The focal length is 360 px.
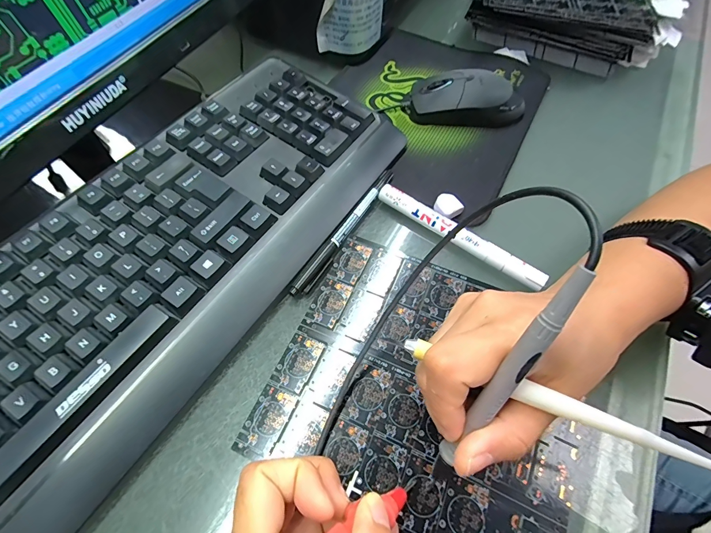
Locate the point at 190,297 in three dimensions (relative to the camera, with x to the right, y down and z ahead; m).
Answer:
(-0.106, 0.020, 0.229)

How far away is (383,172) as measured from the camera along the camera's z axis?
1.032 feet

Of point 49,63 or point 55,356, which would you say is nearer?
point 55,356

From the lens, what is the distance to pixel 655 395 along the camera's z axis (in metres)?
0.235

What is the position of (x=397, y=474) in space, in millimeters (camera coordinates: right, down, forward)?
(24, 117, 202)

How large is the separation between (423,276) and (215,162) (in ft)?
0.598

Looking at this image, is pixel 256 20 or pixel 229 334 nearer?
pixel 229 334

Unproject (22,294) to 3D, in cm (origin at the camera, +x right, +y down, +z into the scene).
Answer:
(-20.0, 1.7, 21.5)

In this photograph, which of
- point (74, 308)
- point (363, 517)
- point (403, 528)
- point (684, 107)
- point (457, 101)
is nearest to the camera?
point (363, 517)

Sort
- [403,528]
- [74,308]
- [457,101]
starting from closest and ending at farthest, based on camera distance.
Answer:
[403,528] → [74,308] → [457,101]

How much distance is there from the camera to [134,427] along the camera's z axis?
0.206 meters

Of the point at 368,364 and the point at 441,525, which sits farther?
the point at 368,364

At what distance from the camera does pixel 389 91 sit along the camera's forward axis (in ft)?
1.274

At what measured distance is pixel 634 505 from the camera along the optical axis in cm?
20.5

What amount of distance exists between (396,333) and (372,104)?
254mm

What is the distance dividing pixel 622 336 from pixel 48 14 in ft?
1.249

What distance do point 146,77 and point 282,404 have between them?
0.265 m

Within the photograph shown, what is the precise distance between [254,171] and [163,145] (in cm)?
7.2

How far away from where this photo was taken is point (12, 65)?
211 millimetres

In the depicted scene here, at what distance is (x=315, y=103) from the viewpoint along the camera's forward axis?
319 millimetres

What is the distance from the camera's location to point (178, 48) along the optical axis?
11.64 inches

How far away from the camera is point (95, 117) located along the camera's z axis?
0.254 meters

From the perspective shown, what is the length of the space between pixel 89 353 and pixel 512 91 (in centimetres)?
40.2
